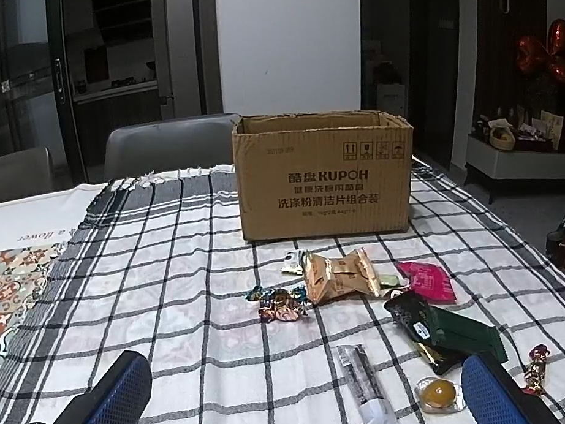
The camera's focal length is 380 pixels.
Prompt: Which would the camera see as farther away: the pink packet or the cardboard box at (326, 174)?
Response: cardboard box

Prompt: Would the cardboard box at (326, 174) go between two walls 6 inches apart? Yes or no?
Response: No.

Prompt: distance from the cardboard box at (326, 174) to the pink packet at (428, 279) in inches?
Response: 7.4

